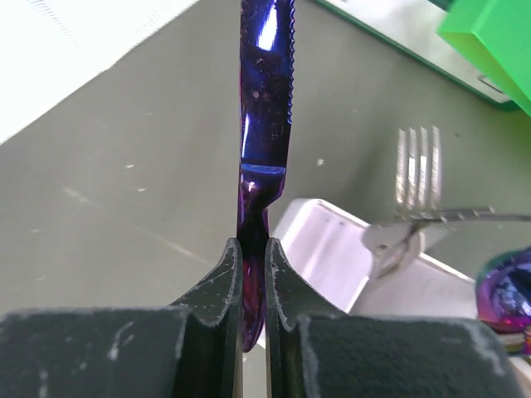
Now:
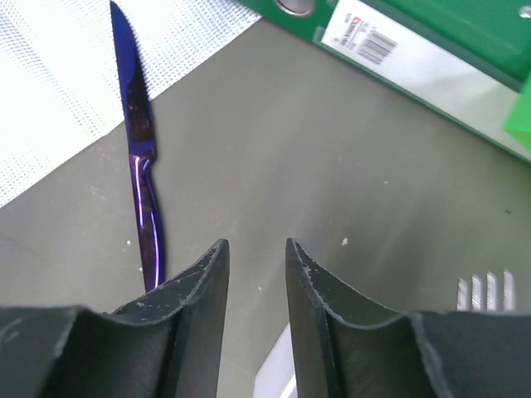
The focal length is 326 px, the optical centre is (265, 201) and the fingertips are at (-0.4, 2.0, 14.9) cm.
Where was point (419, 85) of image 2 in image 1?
[378, 19]
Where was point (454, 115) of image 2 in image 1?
[409, 47]
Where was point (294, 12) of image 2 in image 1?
out of view
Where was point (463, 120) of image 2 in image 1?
[417, 52]
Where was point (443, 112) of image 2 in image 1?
[400, 45]
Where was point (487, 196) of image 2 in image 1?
[440, 122]
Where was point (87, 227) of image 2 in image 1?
[91, 154]
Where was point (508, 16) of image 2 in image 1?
out of view
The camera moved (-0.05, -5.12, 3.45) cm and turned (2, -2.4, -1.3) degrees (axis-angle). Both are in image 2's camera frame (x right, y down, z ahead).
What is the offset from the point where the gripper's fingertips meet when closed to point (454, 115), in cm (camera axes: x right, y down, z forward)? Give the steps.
In image 1: (409, 47)
Lens distortion: small
With the camera's turn undone = (409, 47) rotated by (-2, 2.4, 1.3) degrees = (427, 61)
Parallax in y = 61 - 115 = -54 px
Pixels from centre = 61 - 201 = -140 px
Depth = (focal length * move down - pixels from centre * move ahead) / parallax = (326 * (-5.12) - (-140) * 3.45) / (-54) = (-1669.12 - (-483)) / (-54) = -1186.12 / (-54) = 22.0 cm
Right of the camera ≈ 12.9 cm
Down from the camera ≈ -5.9 cm
Offset = (right, down, depth) - fingertips = (12.9, -5.9, 22.0) - (-0.4, 2.0, 14.9) = (13.3, -7.9, 7.1) cm
Would the fingertips close on that exact spot? no
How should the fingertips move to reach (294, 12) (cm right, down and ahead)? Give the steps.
In image 1: out of view, so can't triangulate
Depth by eye ≈ 19.9 cm
Right of the camera ≈ 1.8 cm
Down from the camera ≈ -11.7 cm
Offset = (right, down, depth) - fingertips = (1.8, -11.7, 19.9) - (-0.4, 2.0, 14.9) = (2.2, -13.7, 5.0) cm
Would the fingertips close on that exact spot? no
